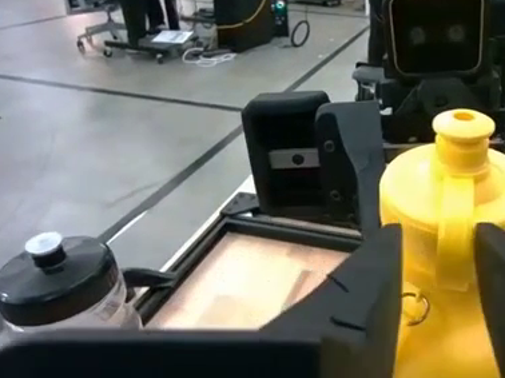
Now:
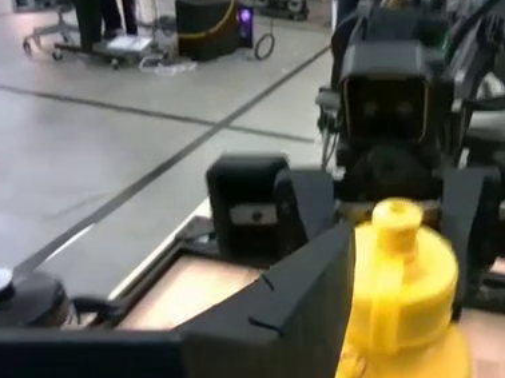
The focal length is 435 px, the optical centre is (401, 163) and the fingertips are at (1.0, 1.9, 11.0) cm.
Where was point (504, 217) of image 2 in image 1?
out of view
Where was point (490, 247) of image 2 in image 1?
out of view
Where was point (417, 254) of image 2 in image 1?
[488, 173]
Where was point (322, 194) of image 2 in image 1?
[369, 127]
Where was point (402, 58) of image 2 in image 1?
out of view
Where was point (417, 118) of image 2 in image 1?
[471, 42]
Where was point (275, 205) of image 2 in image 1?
[317, 147]
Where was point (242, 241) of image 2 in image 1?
[282, 192]
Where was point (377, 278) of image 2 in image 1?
[442, 198]
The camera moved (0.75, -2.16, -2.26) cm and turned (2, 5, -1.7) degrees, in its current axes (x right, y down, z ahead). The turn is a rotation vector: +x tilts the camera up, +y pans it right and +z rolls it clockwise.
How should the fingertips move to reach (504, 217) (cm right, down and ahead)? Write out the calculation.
Match in image 1: out of view, so can't triangulate
Estimated depth ≈ 23.0 cm
Right of the camera = (x − centre x) × depth / focal length = (504 − 401) × 23.0 / 435 = 5.4 cm
Down from the camera = (y − centre y) × depth / focal length = (217 − 163) × 23.0 / 435 = 2.9 cm
From the fingertips = (right, down, depth) − fingertips = (5.4, 2.9, 23.0) − (1.0, 1.9, 11.0) = (4.4, 1.0, 12.0) cm
Between the fingers? no
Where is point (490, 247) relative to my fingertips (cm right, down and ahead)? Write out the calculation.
Match in image 1: out of view, so can't triangulate
Estimated depth ≈ 22.4 cm
Right of the camera = (x − centre x) × depth / focal length = (490 − 401) × 22.4 / 435 = 4.6 cm
Down from the camera = (y − centre y) × depth / focal length = (247 − 163) × 22.4 / 435 = 4.3 cm
From the fingertips = (right, down, depth) − fingertips = (4.6, 4.3, 22.4) − (1.0, 1.9, 11.0) = (3.6, 2.4, 11.4) cm
Between the fingers? no
